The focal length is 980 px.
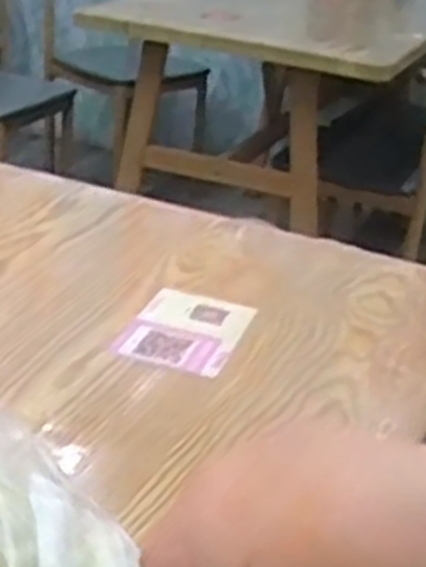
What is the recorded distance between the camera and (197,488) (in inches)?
12.73

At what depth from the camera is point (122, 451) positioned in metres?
0.659

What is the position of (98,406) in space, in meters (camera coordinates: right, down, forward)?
(-0.080, 0.087, 0.693)

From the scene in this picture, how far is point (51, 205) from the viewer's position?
3.446 feet

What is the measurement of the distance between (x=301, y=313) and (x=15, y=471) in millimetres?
461

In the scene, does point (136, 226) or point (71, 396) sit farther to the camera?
point (136, 226)

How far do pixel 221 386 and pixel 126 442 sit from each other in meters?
0.103

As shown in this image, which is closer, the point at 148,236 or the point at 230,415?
the point at 230,415

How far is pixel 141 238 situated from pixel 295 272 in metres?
0.162

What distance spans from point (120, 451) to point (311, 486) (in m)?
0.387

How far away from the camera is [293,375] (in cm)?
76.2

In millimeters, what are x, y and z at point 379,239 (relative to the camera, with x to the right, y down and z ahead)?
(485, -127, 2836)

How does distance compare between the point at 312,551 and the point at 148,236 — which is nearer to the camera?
the point at 312,551

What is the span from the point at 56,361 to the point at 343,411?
21.6cm

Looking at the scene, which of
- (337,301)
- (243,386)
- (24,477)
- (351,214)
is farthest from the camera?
(351,214)

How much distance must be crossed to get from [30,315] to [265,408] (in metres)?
0.206

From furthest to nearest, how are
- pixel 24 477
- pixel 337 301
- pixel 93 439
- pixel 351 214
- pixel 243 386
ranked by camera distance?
pixel 351 214 > pixel 337 301 > pixel 243 386 > pixel 93 439 > pixel 24 477

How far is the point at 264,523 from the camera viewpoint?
288mm

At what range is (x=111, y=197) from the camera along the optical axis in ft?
3.443

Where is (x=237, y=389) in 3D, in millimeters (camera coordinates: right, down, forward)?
(18, 79, 738)

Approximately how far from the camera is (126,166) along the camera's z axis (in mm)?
2280

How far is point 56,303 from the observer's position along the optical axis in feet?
2.602

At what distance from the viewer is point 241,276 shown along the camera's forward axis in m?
0.905
